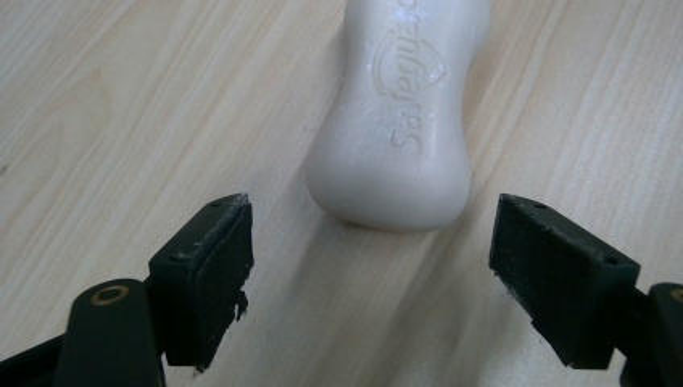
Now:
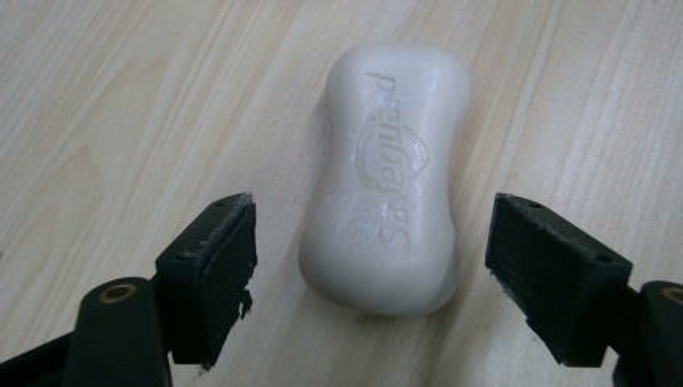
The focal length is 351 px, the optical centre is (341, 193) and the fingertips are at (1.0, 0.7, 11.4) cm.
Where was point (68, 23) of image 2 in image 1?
out of view
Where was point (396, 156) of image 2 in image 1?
[412, 67]
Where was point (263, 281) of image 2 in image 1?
[268, 203]
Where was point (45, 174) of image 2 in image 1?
[56, 94]
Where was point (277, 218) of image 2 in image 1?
[286, 143]
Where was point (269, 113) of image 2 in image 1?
[285, 45]
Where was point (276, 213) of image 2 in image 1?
[285, 138]
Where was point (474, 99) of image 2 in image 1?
[491, 39]
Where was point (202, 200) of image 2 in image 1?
[211, 124]
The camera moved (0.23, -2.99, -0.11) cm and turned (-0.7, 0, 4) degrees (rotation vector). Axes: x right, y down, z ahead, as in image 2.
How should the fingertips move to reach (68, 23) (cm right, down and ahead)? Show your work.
Same point in image 1: out of view, so can't triangulate
Depth by eye ≈ 18.0 cm
Right of the camera ≈ -14.2 cm
Down from the camera ≈ -8.8 cm
From the fingertips = (right, down, depth) − fingertips = (-14.2, -8.8, 18.0) − (1.0, 0.7, 11.4) = (-15.2, -9.5, 6.6) cm
Would closing now pinch that exact spot? no
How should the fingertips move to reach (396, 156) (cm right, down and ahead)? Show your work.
Same point in image 1: (412, 67)
Lens distortion: small
With the camera's turn undone = (412, 67) rotated by (0.7, 0, -4) degrees = (403, 57)
Parallax in y = 57 − 156 = -99 px
Pixels from centre = 57 − 193 = -136 px
Depth = (focal length × move down − pixels from centre × move ahead) / parallax = (351 × (-2.99) − (-136) × (-0.11)) / (-99) = (-1049.49 − 14.96) / (-99) = -1064.45 / (-99) = 10.8 cm
Right of the camera = (x − centre x) × depth / focal length = (396 − 341) × 10.8 / 351 = 1.7 cm
Down from the camera = (y − centre y) × depth / focal length = (156 − 193) × 10.8 / 351 = -1.1 cm
From the fingertips = (right, down, depth) − fingertips = (1.7, -1.1, 10.8) − (1.0, 0.7, 11.4) = (0.7, -1.8, -0.6) cm
Would closing now pinch that exact spot? no
